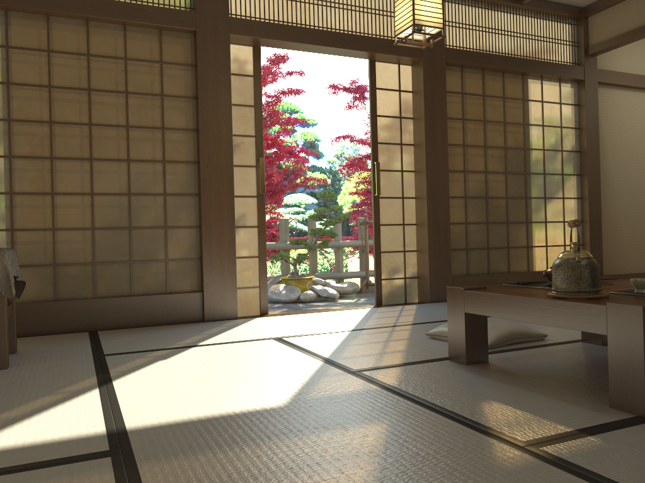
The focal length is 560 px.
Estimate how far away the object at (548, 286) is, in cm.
267.2
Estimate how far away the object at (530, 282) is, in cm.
275.9
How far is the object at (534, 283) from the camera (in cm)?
274.2
